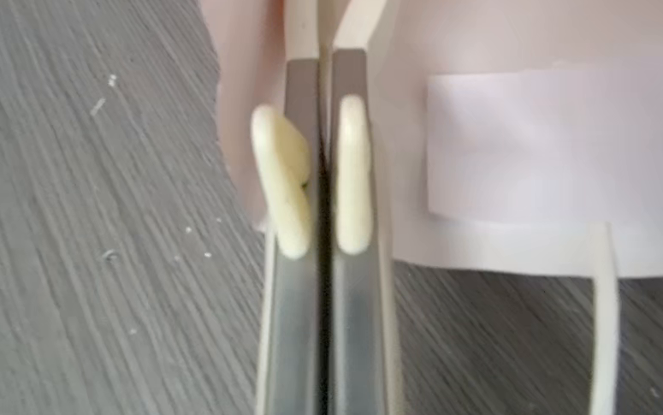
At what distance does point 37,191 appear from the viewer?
0.682 ft

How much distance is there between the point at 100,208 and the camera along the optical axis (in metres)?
0.200

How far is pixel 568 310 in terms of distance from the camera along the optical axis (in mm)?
159

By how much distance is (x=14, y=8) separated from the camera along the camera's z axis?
0.801 feet

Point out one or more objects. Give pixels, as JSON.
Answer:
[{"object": "cord handle", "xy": [599, 406]}]

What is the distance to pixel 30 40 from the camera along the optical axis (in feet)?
0.771

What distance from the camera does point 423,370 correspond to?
0.163 metres

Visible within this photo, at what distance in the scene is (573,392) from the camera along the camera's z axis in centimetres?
15.4

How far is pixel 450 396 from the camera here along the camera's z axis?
0.522ft

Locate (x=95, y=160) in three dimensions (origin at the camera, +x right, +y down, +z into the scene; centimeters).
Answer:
(-8.5, -1.7, 20.8)

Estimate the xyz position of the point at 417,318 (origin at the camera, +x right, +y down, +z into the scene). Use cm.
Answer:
(2.4, 2.8, 16.7)

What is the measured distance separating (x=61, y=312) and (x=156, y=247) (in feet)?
0.115
